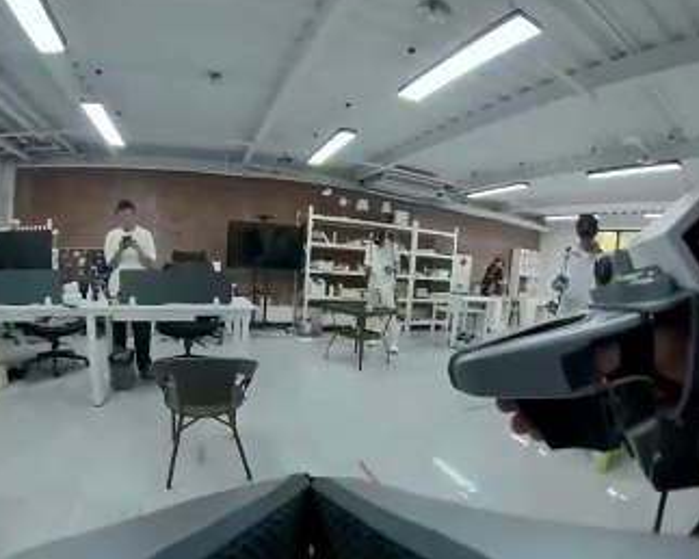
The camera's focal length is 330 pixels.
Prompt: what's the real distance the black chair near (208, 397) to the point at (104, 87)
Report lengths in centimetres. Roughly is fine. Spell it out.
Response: three hundred fifty-four centimetres

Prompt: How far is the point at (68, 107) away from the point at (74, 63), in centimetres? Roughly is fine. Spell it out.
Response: ninety-four centimetres

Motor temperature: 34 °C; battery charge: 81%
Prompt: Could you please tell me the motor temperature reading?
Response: 34 °C

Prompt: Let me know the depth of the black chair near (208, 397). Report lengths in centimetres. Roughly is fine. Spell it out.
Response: one hundred thirty-seven centimetres

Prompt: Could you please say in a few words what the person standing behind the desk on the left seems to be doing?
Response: Looking at a handheld device

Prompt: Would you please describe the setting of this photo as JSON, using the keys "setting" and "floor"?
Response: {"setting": "indoor office or workshop", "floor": "shiny and white"}

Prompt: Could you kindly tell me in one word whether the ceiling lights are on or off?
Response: On

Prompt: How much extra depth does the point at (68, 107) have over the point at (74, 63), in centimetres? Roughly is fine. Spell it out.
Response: sixty-three centimetres

